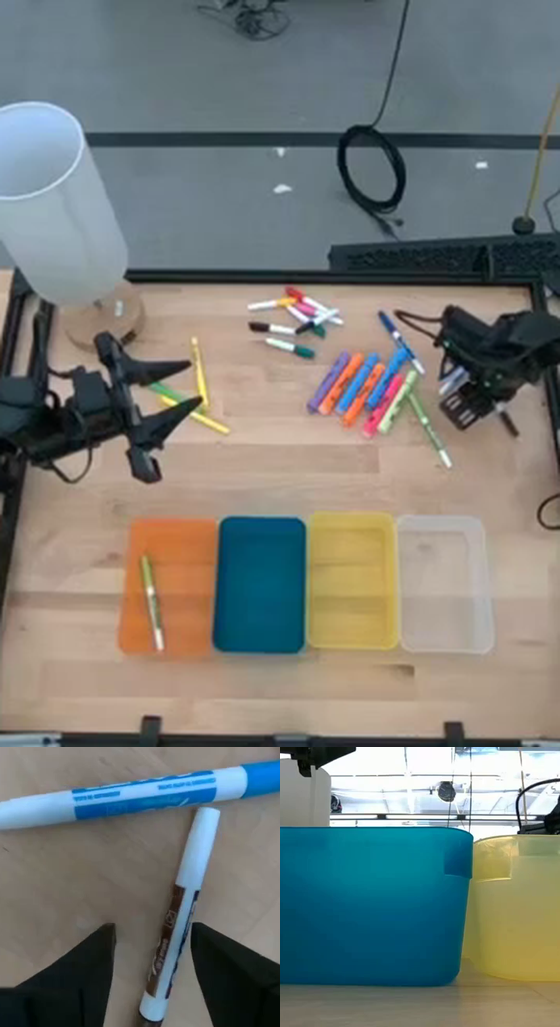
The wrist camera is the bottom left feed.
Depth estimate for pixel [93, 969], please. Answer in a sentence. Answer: Pixel [93, 969] appears at a camera distance of 6.8 centimetres.
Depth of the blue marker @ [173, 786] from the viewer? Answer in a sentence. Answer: The distance between the lens and the blue marker @ [173, 786] is 8.5 centimetres.
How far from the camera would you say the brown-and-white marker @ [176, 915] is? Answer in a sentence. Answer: The image puts the brown-and-white marker @ [176, 915] at a depth of 10.0 centimetres.
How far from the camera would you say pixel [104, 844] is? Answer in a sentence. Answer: The distance between the camera and pixel [104, 844] comes out to 9.3 centimetres.
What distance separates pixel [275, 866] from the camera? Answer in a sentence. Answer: The distance from the camera to pixel [275, 866] is 10.8 centimetres.
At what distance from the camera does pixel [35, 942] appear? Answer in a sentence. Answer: The estimated depth of pixel [35, 942] from the camera is 9.6 centimetres.
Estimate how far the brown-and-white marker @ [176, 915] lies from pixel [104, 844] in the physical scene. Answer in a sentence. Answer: Taking depth into account, pixel [104, 844] and the brown-and-white marker @ [176, 915] are 3.8 centimetres apart.
